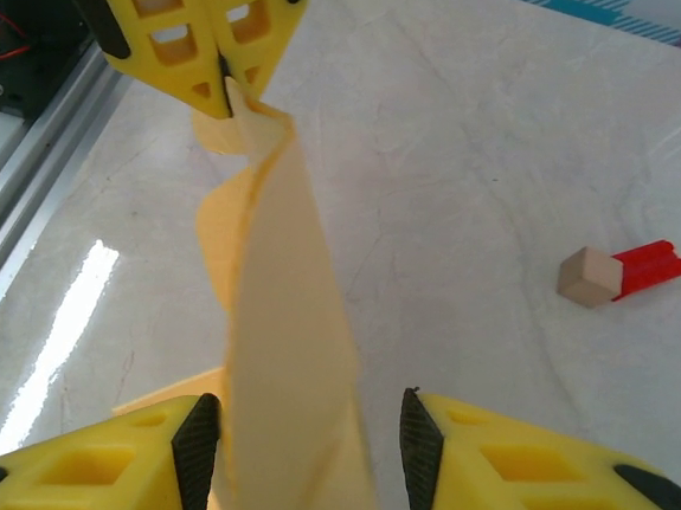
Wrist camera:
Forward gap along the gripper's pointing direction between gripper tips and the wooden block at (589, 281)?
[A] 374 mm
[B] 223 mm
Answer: B
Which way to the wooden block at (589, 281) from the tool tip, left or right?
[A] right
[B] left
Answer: A
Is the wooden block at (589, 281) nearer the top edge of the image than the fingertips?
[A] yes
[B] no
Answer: A
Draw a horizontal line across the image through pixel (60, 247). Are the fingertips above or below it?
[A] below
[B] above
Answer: A
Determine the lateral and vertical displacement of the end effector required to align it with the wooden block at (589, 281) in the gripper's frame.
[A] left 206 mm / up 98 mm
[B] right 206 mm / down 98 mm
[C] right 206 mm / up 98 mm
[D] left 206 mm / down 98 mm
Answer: B
